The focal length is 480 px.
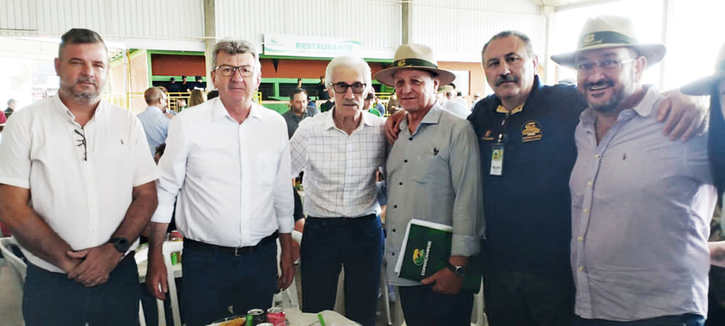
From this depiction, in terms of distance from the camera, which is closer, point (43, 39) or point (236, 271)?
point (236, 271)

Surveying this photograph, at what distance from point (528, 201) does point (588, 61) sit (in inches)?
25.6

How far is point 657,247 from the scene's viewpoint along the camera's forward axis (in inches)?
69.4

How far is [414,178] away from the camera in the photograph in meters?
2.37

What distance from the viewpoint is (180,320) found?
10.3 feet

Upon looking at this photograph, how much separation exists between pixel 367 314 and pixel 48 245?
161 centimetres

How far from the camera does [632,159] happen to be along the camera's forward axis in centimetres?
180

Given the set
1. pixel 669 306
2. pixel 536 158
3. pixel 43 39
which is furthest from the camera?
pixel 43 39

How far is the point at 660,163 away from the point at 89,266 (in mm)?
2393

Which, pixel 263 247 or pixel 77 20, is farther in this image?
pixel 77 20

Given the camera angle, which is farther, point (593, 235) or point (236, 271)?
point (236, 271)

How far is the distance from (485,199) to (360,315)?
99cm

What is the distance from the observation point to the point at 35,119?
2121 millimetres

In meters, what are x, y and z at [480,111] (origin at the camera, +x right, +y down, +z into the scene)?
(0.62, -0.27, 2.52)

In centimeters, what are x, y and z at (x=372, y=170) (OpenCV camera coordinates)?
(6, 4, 275)

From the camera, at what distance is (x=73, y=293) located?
220 centimetres

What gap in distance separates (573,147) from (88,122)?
2.21 m

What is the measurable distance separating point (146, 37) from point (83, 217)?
41.5ft

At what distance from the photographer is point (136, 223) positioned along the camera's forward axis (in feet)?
7.50

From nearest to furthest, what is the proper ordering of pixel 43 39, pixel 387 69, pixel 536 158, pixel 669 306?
1. pixel 669 306
2. pixel 536 158
3. pixel 387 69
4. pixel 43 39

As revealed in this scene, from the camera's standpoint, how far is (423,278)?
2328mm

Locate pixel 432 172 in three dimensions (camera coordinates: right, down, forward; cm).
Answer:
(35, 5, 235)

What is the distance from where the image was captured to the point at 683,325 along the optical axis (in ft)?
5.71
